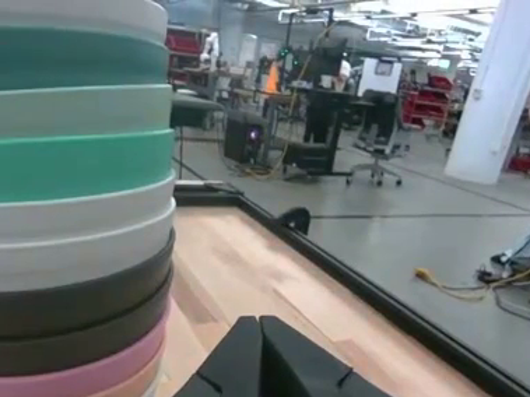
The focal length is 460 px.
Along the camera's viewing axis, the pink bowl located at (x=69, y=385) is twenty-one centimetres out.
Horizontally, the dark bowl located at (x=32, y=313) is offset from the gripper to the left.
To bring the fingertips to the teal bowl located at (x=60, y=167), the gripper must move seven centimetres to the left, three centimetres up and seven centimetres forward.
